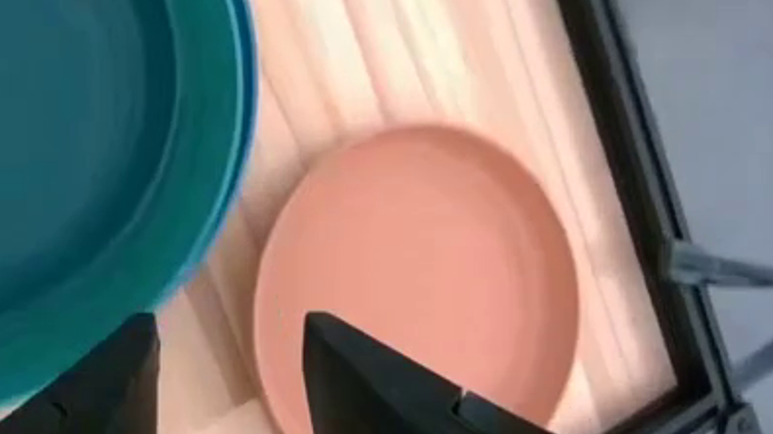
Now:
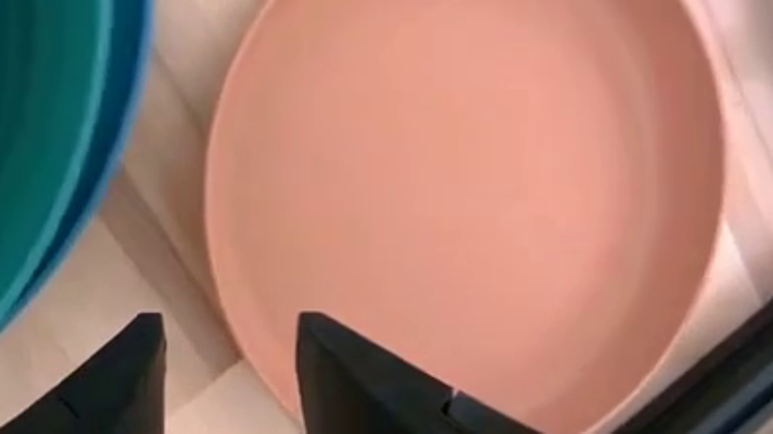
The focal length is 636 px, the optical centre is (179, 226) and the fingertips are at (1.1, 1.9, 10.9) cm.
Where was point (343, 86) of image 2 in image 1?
[348, 236]
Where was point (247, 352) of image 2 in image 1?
[266, 394]
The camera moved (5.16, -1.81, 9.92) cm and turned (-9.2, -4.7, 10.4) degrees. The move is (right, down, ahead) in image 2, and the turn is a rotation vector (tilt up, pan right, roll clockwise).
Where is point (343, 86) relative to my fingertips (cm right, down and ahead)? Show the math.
Match in image 1: (348, 236)
Lens distortion: small
Without the rotation = (348, 236) rotated by (9.2, 4.7, -10.4) degrees = (397, 96)
Parallax in x = 397 - 343 = 54 px
Pixels from centre = 397 - 179 = 218 px
Depth = (focal length · move right - pixels from centre · move ahead) / parallax = (636 · 5.16 - 218 · 9.92) / 54 = (3281.76 - 2162.56) / 54 = 1119.2 / 54 = 20.7 cm
Right of the camera = (x - centre x) · depth / focal length = (343 - 179) · 20.7 / 636 = 5.3 cm
Down from the camera = (y - centre y) · depth / focal length = (86 - 226) · 20.7 / 636 = -4.6 cm
Offset = (right, down, depth) - fingertips = (5.3, -4.6, 20.7) - (1.1, 1.9, 10.9) = (4.2, -6.5, 9.8) cm
Between the fingers? no
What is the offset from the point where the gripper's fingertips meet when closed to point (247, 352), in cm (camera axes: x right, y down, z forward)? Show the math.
Match in image 1: (266, 394)
Lens distortion: small
Without the rotation = (266, 394) rotated by (9.2, 4.7, -10.4) degrees = (336, 268)
Parallax in x = 336 - 247 = 89 px
Pixels from centre = 336 - 179 = 157 px
Depth = (focal length · move right - pixels from centre · move ahead) / parallax = (636 · 5.16 - 157 · 9.92) / 89 = (3281.76 - 1557.44) / 89 = 1724.32 / 89 = 19.4 cm
Right of the camera = (x - centre x) · depth / focal length = (247 - 179) · 19.4 / 636 = 2.1 cm
Down from the camera = (y - centre y) · depth / focal length = (352 - 226) · 19.4 / 636 = 3.8 cm
Offset = (right, down, depth) - fingertips = (2.1, 3.8, 19.4) - (1.1, 1.9, 10.9) = (1.0, 1.9, 8.5) cm
Between the fingers? no
